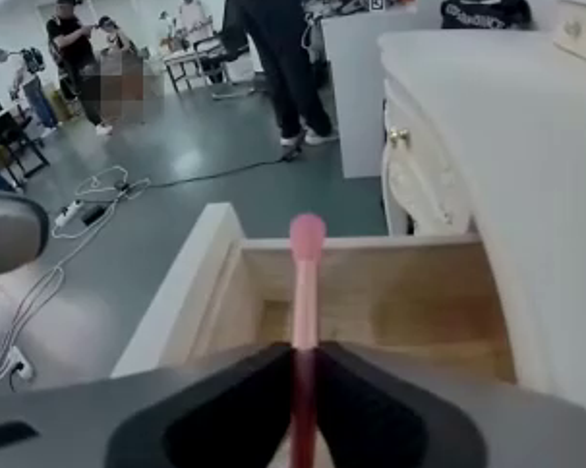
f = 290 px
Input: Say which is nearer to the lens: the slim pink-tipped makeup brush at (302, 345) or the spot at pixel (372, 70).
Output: The slim pink-tipped makeup brush at (302, 345) is closer to the camera.
